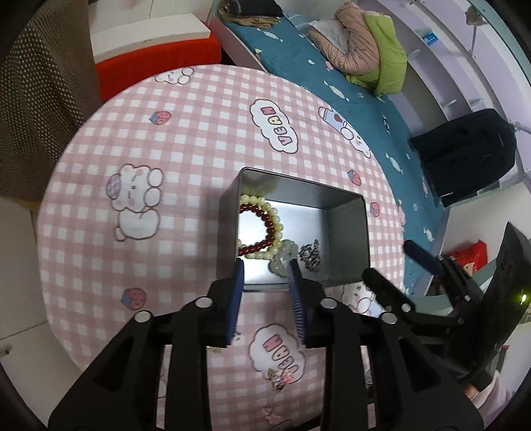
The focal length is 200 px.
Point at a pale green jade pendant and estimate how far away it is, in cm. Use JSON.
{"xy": [282, 261], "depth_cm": 21.6}
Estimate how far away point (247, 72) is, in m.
0.274
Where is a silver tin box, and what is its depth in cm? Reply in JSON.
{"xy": [345, 239], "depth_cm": 22.8}
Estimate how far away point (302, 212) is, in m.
0.248
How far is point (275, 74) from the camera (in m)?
0.739
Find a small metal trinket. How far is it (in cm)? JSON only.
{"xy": [278, 379], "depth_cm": 18.2}
